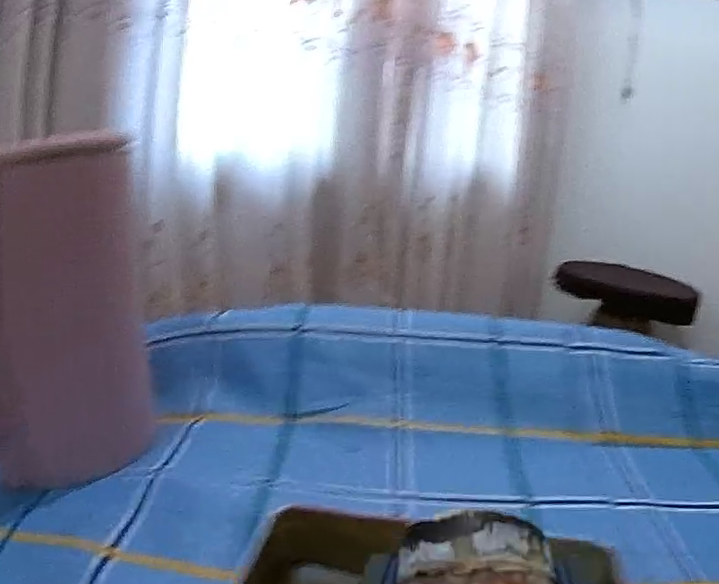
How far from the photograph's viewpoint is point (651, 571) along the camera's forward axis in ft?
0.74

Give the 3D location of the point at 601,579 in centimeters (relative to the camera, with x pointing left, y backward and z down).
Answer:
(-9.7, -18.5, 11.6)

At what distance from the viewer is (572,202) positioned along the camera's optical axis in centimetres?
247.0

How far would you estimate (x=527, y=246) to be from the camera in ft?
7.78

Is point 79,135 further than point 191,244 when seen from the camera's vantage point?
No

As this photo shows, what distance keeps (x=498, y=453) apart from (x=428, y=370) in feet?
0.29

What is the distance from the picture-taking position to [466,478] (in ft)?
1.05

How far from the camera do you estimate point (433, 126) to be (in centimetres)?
168.4

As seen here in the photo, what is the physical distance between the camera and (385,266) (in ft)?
5.09

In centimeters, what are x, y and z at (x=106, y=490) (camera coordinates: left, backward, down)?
(16.4, -30.1, 11.0)

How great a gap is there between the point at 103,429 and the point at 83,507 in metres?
0.06

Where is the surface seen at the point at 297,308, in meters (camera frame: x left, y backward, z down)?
(0.052, -0.462, 0.013)

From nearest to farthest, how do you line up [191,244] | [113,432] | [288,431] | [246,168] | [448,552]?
[448,552] → [113,432] → [288,431] → [191,244] → [246,168]

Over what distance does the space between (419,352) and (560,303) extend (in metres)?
2.22

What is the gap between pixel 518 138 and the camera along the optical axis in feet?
6.92

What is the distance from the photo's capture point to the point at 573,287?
6.601 ft

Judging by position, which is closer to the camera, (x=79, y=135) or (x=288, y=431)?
(x=79, y=135)

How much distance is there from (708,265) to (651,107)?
31.29 inches

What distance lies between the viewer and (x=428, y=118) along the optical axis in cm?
164.2

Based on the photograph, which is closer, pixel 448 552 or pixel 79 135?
pixel 448 552

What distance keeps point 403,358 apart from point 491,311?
1.85 m

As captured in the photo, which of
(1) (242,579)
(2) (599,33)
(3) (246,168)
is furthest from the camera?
(2) (599,33)

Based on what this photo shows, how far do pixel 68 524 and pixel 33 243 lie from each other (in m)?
0.16
